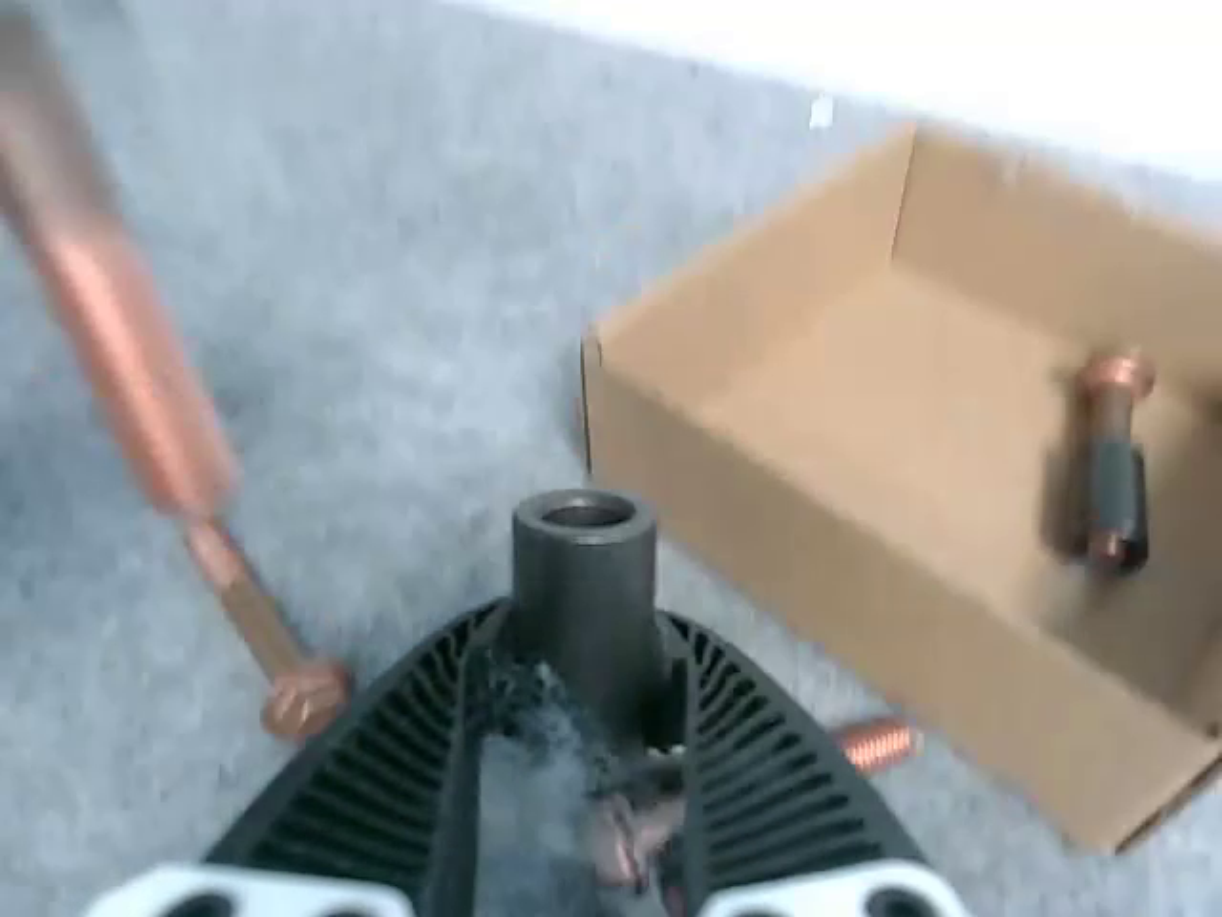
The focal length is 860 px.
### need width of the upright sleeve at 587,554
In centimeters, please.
Around 1.6 cm.

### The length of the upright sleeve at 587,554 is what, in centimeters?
Around 3.1 cm.

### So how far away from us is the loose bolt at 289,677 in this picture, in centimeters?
Around 18.5 cm.

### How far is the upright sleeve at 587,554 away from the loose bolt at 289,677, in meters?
Around 0.107 m.

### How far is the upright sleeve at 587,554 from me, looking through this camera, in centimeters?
Around 10.9 cm.

